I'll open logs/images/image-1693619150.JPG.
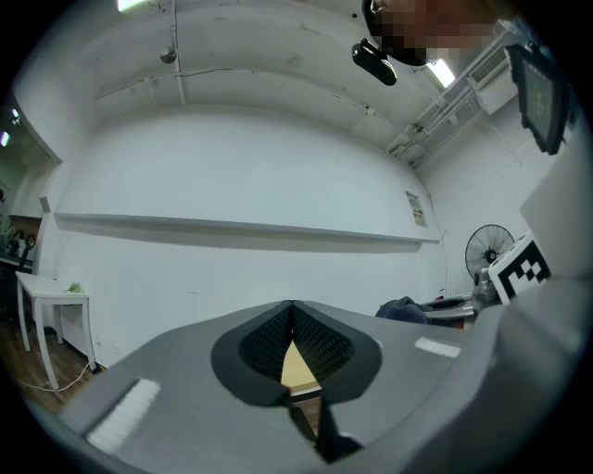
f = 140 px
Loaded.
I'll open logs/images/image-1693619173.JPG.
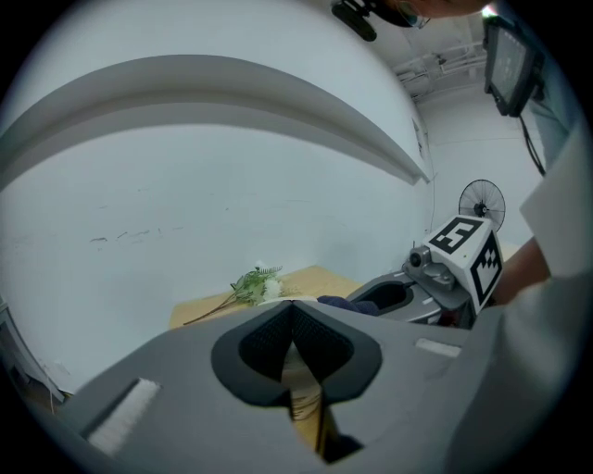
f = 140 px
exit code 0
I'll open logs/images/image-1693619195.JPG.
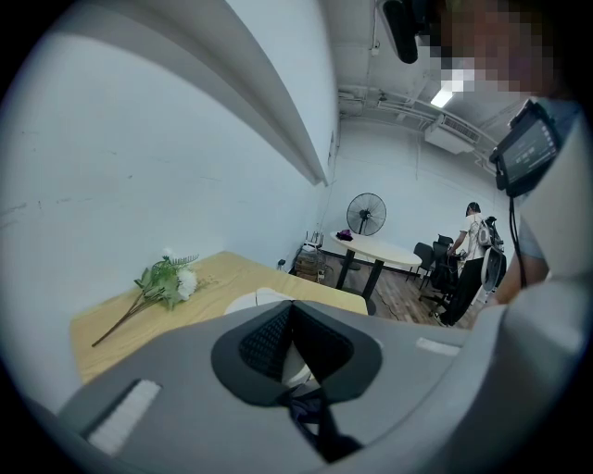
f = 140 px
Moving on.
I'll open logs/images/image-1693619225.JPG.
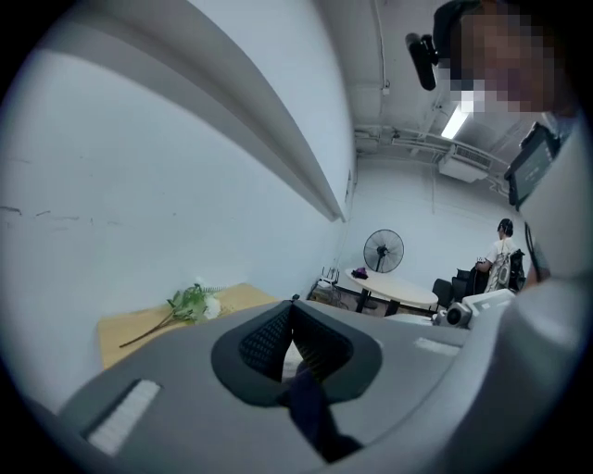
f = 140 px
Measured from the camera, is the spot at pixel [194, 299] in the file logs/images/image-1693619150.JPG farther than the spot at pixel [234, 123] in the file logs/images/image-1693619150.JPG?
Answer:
no
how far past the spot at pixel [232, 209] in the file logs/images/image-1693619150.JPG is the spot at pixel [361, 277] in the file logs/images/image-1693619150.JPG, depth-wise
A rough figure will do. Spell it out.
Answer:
thirty-two centimetres
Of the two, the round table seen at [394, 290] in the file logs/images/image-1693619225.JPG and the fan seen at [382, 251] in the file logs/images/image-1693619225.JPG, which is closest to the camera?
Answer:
the round table
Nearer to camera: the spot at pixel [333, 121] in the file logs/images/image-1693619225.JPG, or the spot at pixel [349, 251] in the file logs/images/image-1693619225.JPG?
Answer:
the spot at pixel [333, 121] in the file logs/images/image-1693619225.JPG
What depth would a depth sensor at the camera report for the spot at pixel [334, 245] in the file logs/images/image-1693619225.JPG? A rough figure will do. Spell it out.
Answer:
two hundred sixty-two centimetres
